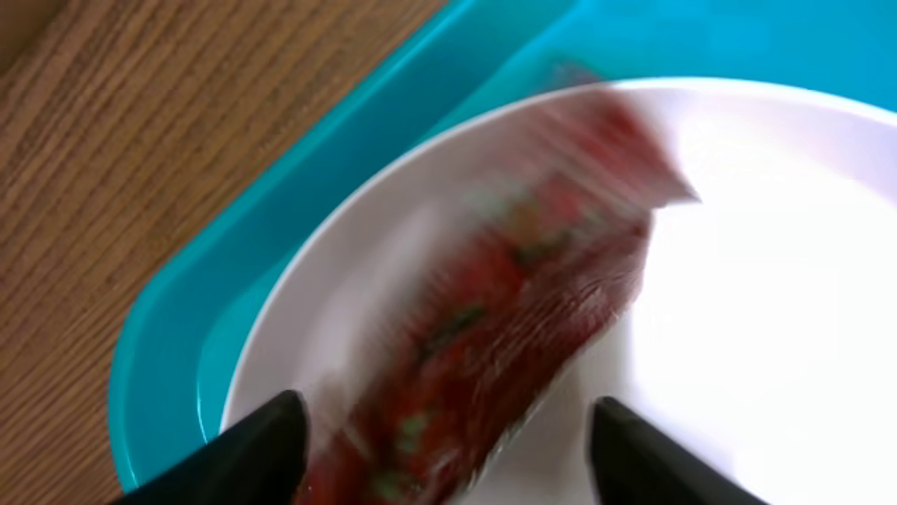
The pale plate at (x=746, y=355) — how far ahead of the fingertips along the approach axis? 10 millimetres.
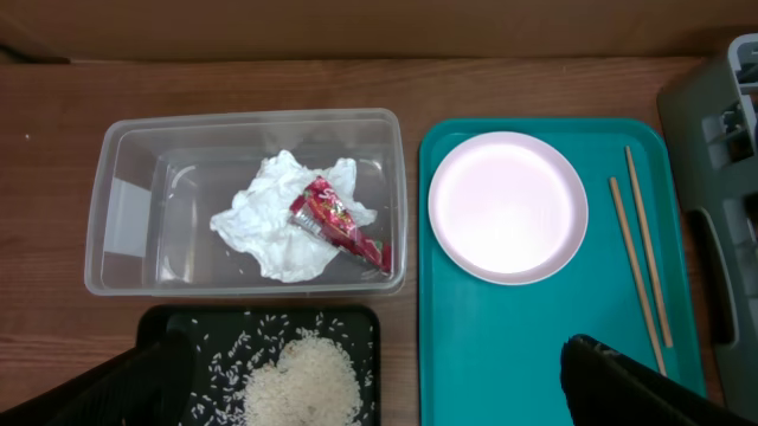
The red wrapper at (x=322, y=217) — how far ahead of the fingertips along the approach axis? 311 millimetres.
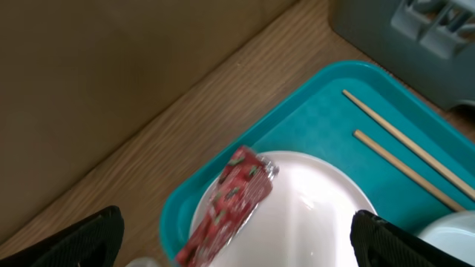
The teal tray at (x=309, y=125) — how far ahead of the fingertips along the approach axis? 178 millimetres.
